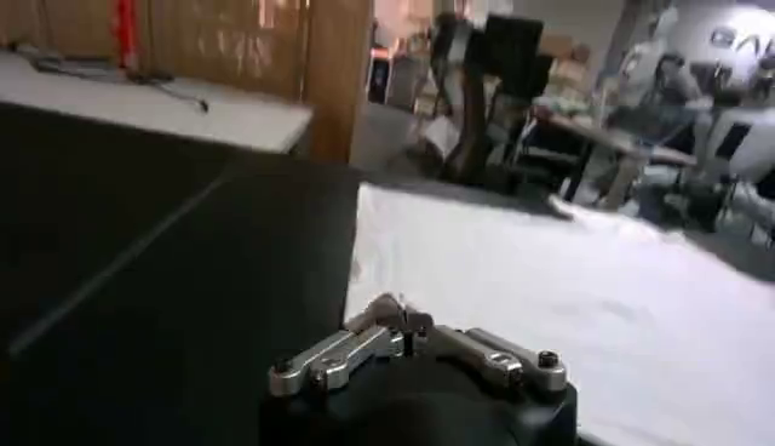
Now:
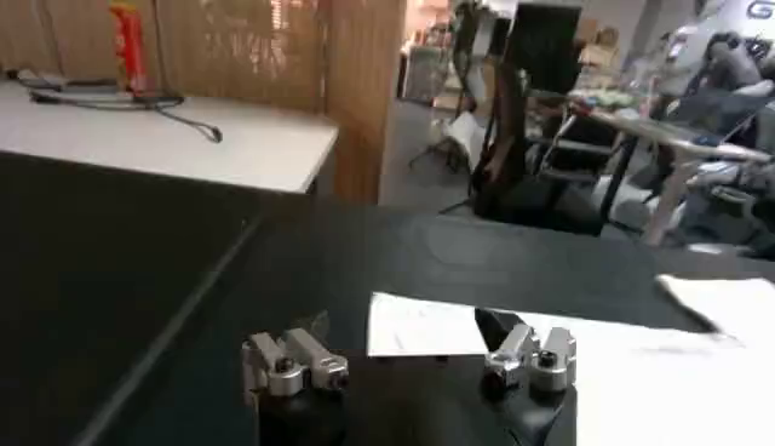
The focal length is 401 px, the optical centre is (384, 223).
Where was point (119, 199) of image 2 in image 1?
[122, 144]
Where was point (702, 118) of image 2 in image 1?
[646, 125]
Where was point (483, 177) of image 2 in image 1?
[451, 170]
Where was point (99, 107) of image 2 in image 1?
[96, 80]
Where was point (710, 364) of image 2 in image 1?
[570, 268]
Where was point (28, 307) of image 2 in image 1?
[61, 202]
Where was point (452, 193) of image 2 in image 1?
hidden
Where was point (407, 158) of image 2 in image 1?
[385, 157]
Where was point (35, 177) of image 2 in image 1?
[49, 125]
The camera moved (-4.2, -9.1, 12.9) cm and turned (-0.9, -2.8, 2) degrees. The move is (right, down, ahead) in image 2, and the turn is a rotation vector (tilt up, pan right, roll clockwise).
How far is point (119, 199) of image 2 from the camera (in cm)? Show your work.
Match in image 1: (122, 144)
Lens distortion: small
Corrected for the turn = (122, 144) rotated by (0.9, 2.8, -2) degrees = (146, 149)
Parallax in y = 149 - 199 = -50 px
Pixels from centre = 149 - 223 = -74 px
Depth = (focal length * move down - pixels from centre * move ahead) / parallax = (401 * (-9.1) - (-74) * 12.9) / (-50) = (-3649.1 - (-954.6)) / (-50) = -2694.5 / (-50) = 53.9 cm
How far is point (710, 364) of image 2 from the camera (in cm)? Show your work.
Match in image 1: (570, 268)
Lens distortion: small
Corrected for the turn = (570, 268) rotated by (0.9, 2.8, -2) degrees = (595, 256)
Parallax in x = 595 - 710 = -115 px
Pixels from centre = 595 - 384 = 211 px
Depth = (focal length * move right - pixels from centre * move ahead) / parallax = (401 * (-4.2) - 211 * 12.9) / (-115) = (-1684.2 - 2721.9) / (-115) = -4406.1 / (-115) = 38.3 cm
